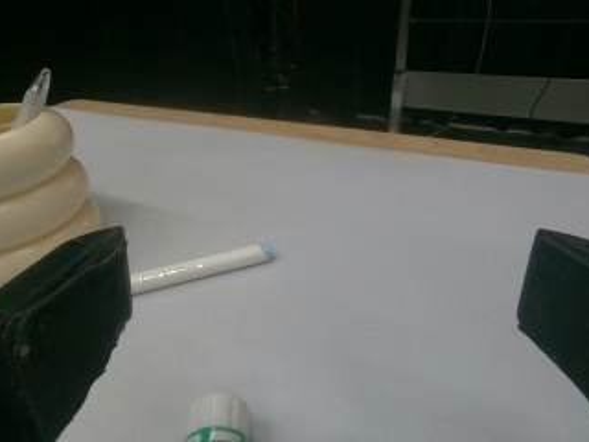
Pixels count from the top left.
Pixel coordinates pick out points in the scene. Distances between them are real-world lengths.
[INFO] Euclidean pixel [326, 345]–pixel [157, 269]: 0.115 meters.
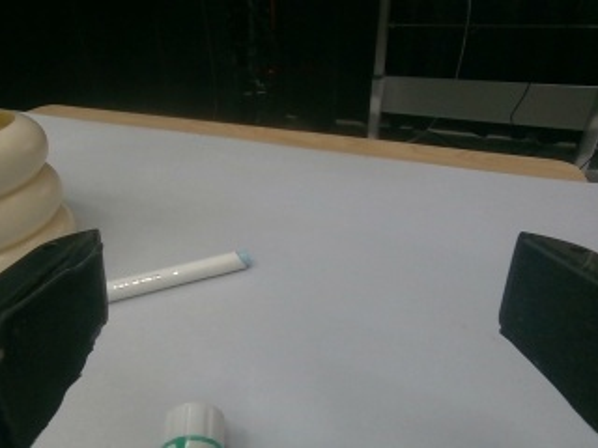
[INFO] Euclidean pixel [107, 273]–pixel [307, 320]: 0.139 meters.
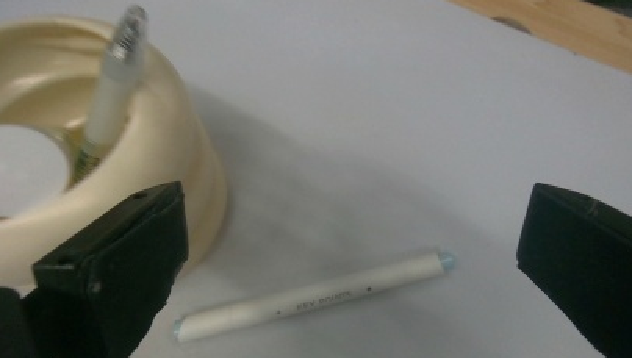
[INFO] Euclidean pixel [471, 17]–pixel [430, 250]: 0.197 meters.
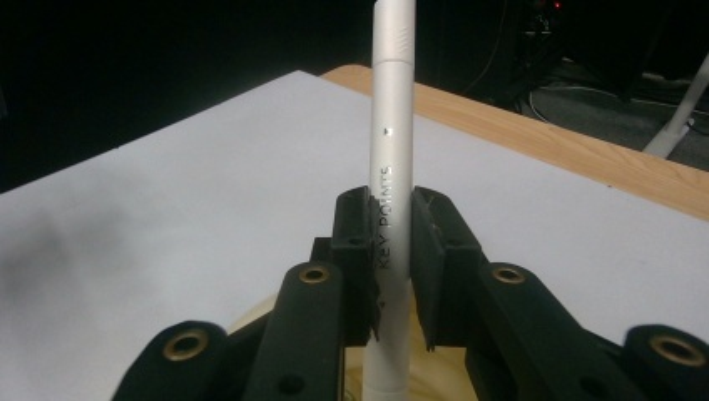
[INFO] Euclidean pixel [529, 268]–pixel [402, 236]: 0.173 meters.
